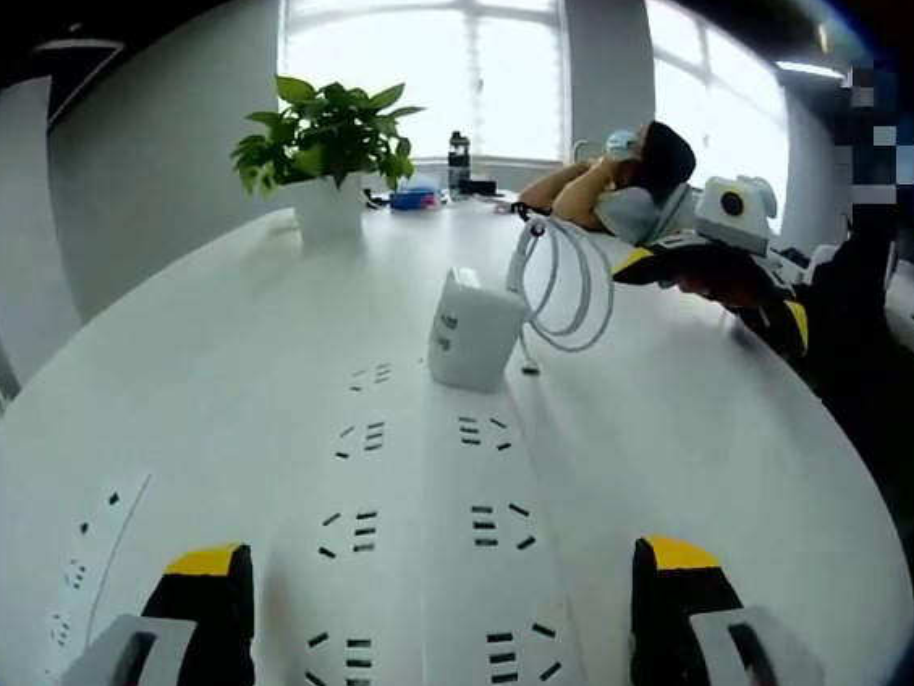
<question>To put a marker next to the potted plant on the side nearest the white charger block at pixel (476, 329), should it go on the right or left of the potted plant in the photo?</question>
<answer>Right</answer>
<question>If a flashlight at the white charger block at pixel (476, 329) were aimed straight at the potted plant, which way across the photo would its beam point, left or right?</question>
<answer>Left</answer>
<question>If the white charger block at pixel (476, 329) and the potted plant swapped places, would the white charger block at pixel (476, 329) end up farther from the camera than it is now?</question>
<answer>Yes</answer>
<question>If a photographer sorted just the white charger block at pixel (476, 329) and the potted plant into near and far layers, would the white charger block at pixel (476, 329) go in the background or the foreground?</question>
<answer>The foreground</answer>
